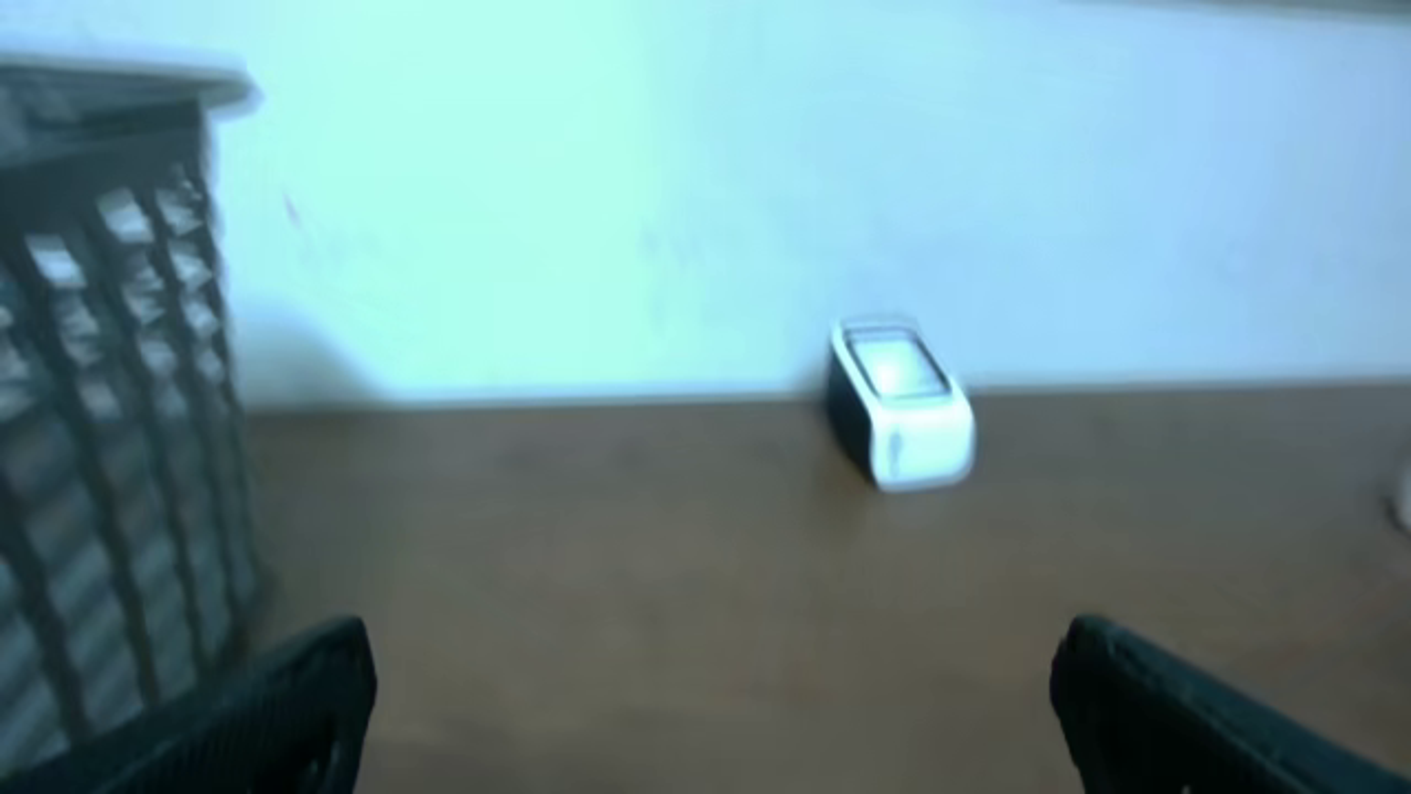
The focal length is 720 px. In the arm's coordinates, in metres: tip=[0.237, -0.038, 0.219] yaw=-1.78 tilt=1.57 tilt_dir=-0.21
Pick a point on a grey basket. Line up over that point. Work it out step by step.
Grey basket: at (128, 581)
Spot straight below the gripper: below the picture
Gap right in the picture ≈ -0.201 m
Gap up in the picture ≈ 0.126 m
Picture right, in the arm's axes = (cos(yaw), sin(yaw)) = (cos(-1.78), sin(-1.78)) = (-0.208, -0.978)
Picture up, in the arm's axes = (-sin(yaw), cos(yaw)) = (0.978, -0.208)
Move = gap right * picture right + gap up * picture up = -0.201 * (-0.208, -0.978) + 0.126 * (0.978, -0.208) = (0.165, 0.170) m
Target = tip + move = (0.237, -0.038) + (0.165, 0.170) = (0.402, 0.132) m
Distance to move = sqrt(0.165^2 + 0.170^2) = 0.237 m
Lined up to begin with (within 0.02 m)? 0.237 >= 0.02, so no
